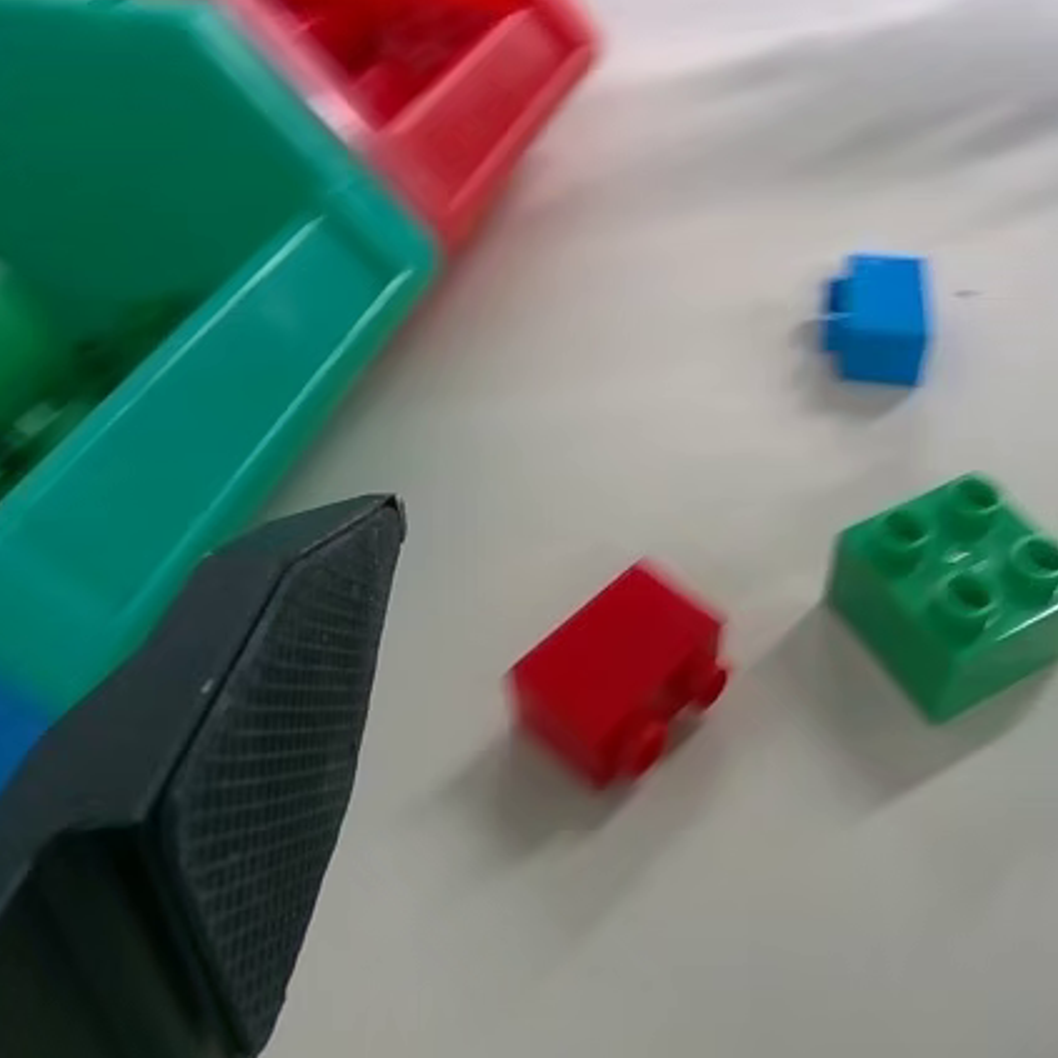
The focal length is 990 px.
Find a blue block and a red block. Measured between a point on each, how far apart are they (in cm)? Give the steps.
Blue block: at (876, 326), depth ≈ 22.2 cm
Red block: at (599, 694), depth ≈ 15.1 cm
Gap in the image plane ≈ 8.8 cm
Depth gap = 22.2 - 15.1 = 7.1 cm
Straight-line distance = √(gap in the image plane² + depth gap²) = √(8.8² + 7.1²) = 11.3 cm
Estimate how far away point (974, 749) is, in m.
0.160
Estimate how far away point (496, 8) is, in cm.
29.2
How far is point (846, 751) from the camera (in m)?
0.160
